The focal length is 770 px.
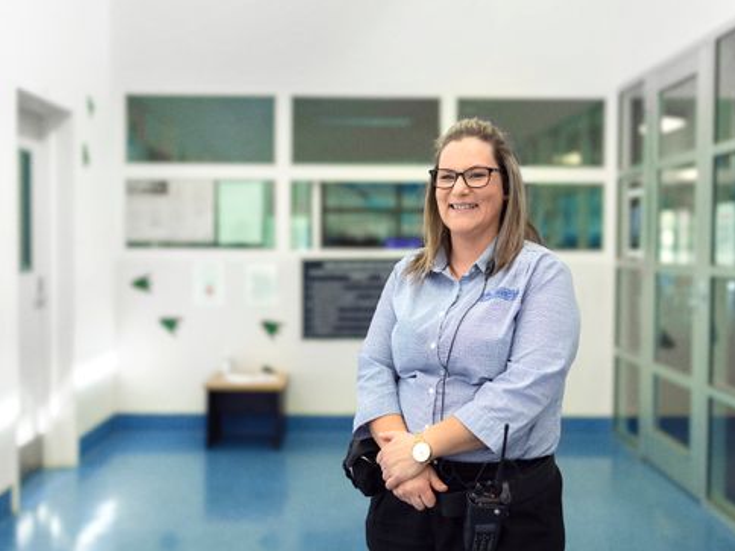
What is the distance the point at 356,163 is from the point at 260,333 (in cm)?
137

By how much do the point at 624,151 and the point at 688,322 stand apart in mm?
1576

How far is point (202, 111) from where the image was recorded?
536 centimetres

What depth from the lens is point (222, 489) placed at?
4124 mm

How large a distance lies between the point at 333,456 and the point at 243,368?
3.31ft

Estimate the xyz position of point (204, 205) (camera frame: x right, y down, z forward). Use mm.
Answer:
(-1147, -491, 5386)

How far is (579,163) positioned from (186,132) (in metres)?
2.76

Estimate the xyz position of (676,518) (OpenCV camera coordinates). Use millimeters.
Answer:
(1487, 1169, 3685)

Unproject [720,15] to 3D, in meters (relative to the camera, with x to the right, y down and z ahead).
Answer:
(2.10, -1.55, 4.55)

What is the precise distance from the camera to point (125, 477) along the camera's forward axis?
14.1 feet

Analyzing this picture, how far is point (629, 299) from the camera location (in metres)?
5.09

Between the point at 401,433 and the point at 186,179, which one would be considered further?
the point at 186,179

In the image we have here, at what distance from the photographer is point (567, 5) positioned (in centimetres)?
515

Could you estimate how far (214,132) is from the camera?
17.6ft

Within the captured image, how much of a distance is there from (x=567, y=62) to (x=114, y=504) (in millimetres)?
3950

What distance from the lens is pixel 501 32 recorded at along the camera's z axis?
5.21m

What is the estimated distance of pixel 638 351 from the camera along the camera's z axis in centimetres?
489

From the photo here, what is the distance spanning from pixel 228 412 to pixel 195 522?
1.58 m

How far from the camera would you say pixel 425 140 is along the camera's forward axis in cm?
536

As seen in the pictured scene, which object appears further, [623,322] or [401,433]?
[623,322]

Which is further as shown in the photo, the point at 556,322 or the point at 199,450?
the point at 199,450
